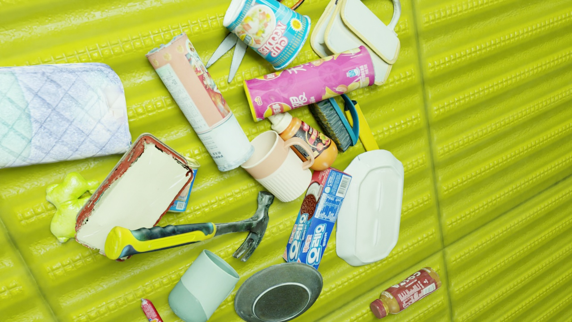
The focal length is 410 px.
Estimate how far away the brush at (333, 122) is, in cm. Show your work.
Edge pixels: (326, 98), (355, 144)
Physical span parallel to the image plane ≈ 10.1 cm
Apparent span = √((355 − 326)² + (144 − 98)²) = 54 px
Distance from the camera = focal length × physical span ÷ apparent span = 410 × 10.1 ÷ 54 = 76.7 cm
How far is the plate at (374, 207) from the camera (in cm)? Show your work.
Edge pixels: (375, 149), (364, 265)
Physical span parallel to the image plane ≈ 24.4 cm
Apparent span = √((375 − 364)² + (265 − 149)²) = 117 px
Distance from the camera = focal length × physical span ÷ apparent span = 410 × 24.4 ÷ 117 = 85.5 cm
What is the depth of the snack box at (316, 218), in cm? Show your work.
Edge pixels: (334, 168), (300, 262)
Physical span parallel to the image plane ≈ 19.4 cm
Apparent span = √((334 − 300)² + (262 − 168)²) = 100 px
Distance from the camera = focal length × physical span ÷ apparent span = 410 × 19.4 ÷ 100 = 79.5 cm
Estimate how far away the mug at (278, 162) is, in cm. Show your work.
Edge pixels: (253, 138), (308, 186)
Physical span parallel to the image plane ≈ 12.7 cm
Apparent span = √((308 − 253)² + (186 − 138)²) = 73 px
Distance from the camera = focal length × physical span ÷ apparent span = 410 × 12.7 ÷ 73 = 71.3 cm
